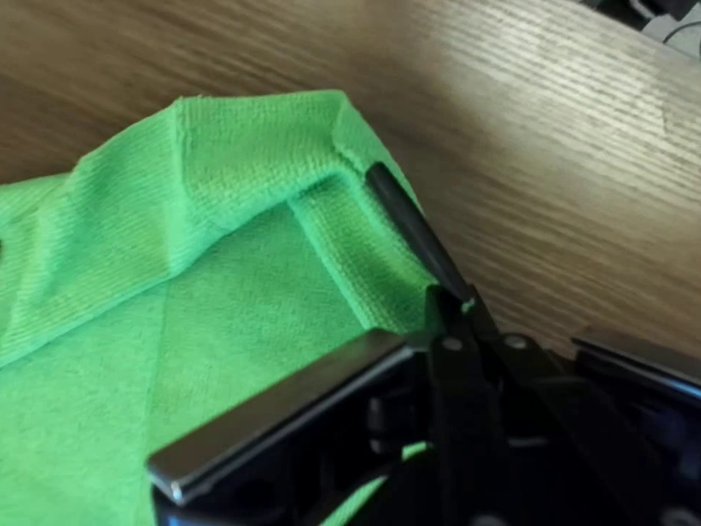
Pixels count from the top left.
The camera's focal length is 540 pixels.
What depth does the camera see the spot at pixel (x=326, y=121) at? It's about 18.1 centimeters away.
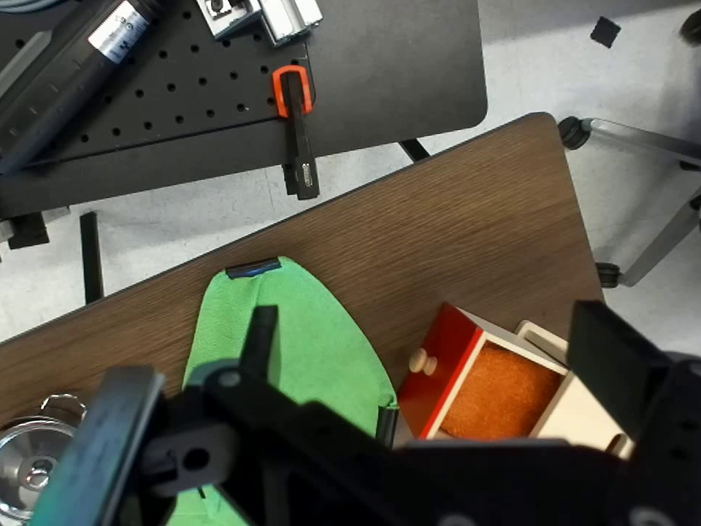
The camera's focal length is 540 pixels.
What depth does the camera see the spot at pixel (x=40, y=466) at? It's about 48.1 centimeters away.
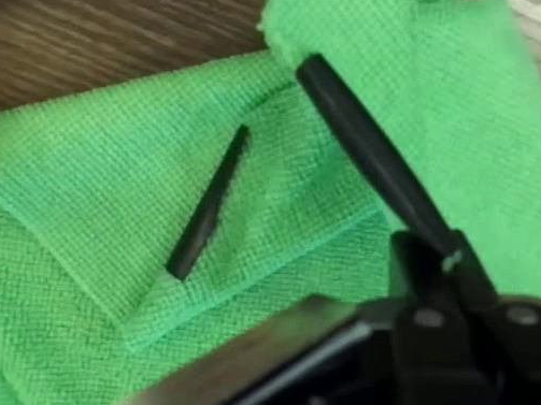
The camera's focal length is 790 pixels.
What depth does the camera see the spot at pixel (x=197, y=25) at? It's about 22.7 centimeters away.
